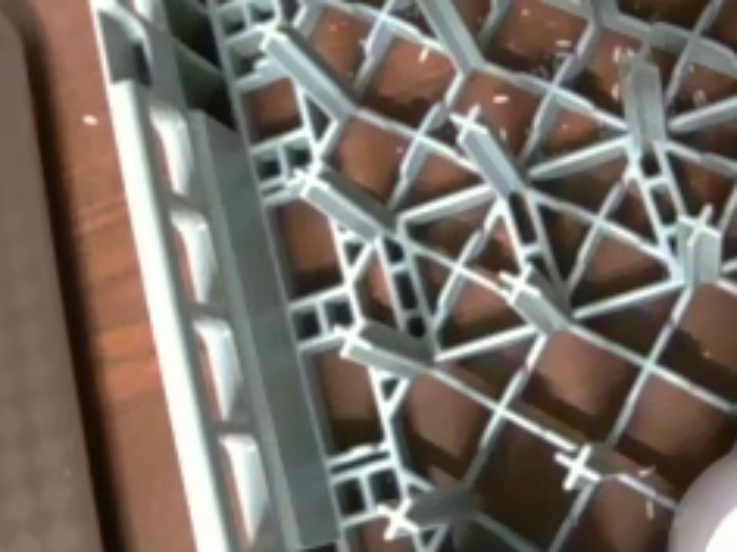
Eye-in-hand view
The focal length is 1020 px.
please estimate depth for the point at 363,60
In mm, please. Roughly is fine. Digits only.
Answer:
405
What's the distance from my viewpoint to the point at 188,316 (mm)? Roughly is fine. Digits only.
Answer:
324
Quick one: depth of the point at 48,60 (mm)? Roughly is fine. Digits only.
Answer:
468
